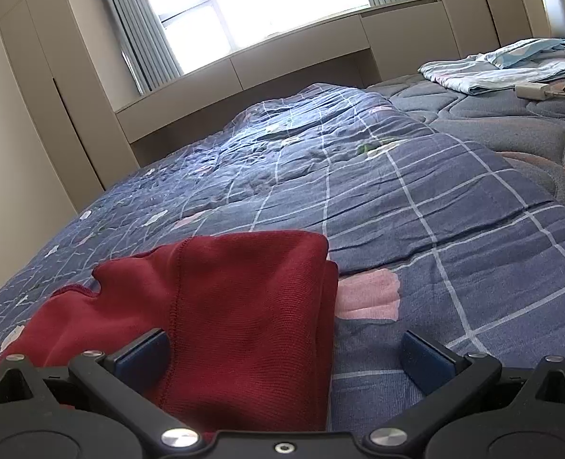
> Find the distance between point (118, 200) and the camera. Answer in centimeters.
approximately 93.3 cm
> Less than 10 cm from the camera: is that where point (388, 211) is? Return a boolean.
false
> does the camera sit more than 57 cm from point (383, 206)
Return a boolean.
false
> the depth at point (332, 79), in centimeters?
approximately 178.6 cm
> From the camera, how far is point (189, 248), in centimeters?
approximately 20.7 cm
